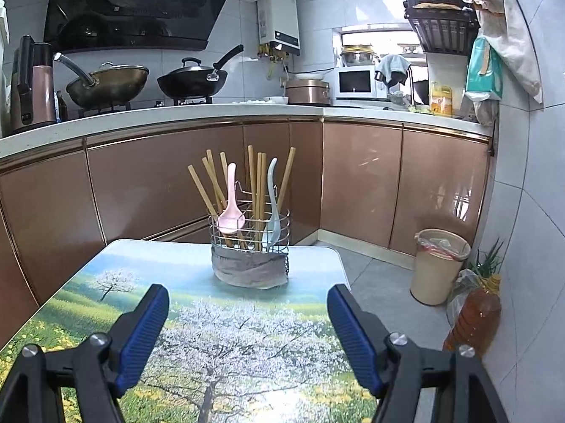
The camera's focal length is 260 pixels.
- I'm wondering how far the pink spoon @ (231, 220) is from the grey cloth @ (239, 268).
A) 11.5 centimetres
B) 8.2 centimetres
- B
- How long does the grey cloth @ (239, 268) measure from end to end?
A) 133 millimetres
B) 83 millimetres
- A
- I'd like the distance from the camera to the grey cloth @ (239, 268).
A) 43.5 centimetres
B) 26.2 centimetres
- A
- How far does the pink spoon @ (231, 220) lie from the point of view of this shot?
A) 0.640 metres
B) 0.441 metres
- B
